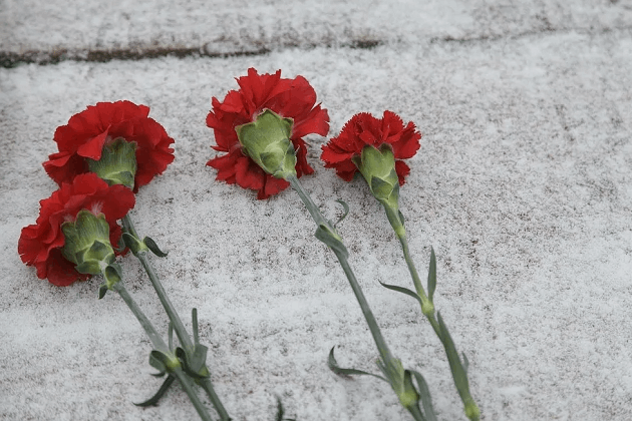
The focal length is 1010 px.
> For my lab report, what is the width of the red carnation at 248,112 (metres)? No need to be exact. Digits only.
0.07
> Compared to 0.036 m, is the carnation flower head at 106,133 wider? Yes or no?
Yes
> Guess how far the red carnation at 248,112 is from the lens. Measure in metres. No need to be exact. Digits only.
0.53
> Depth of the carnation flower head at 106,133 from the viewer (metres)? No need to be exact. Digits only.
0.52
